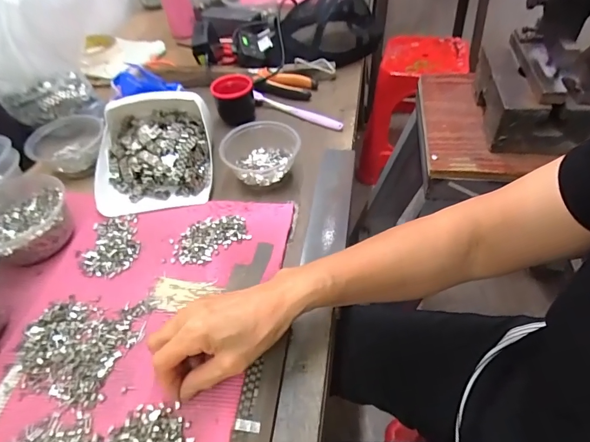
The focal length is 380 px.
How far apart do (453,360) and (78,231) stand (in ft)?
1.748

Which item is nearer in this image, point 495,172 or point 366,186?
point 495,172

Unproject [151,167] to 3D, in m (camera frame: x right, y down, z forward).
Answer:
(-0.192, -0.072, 0.521)

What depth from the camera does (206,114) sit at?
56.4cm

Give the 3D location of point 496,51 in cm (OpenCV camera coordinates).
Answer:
(78.1, -65.8, 145.4)

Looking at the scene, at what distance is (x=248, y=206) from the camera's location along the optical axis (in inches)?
19.24

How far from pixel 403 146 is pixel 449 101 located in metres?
0.193

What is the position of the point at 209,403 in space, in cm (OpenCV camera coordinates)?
(-7.5, 16.1, 33.8)

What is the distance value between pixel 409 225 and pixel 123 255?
0.326m

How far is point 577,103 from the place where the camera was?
20.49 inches

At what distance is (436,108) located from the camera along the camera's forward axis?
0.681 m

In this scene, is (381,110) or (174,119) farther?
(381,110)

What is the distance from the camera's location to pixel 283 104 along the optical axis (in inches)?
25.62

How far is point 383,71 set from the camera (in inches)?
50.65

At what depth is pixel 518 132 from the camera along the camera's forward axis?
1.821 ft

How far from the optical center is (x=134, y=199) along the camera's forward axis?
1.697 ft

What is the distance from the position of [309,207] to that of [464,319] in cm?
26.8

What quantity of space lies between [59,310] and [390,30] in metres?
1.492

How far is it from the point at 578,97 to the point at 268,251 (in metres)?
0.478

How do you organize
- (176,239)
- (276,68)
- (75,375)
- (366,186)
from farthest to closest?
1. (366,186)
2. (276,68)
3. (176,239)
4. (75,375)

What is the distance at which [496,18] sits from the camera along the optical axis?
140.6 cm

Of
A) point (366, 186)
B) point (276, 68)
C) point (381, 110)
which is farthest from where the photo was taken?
point (366, 186)

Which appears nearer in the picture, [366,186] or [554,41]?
[554,41]
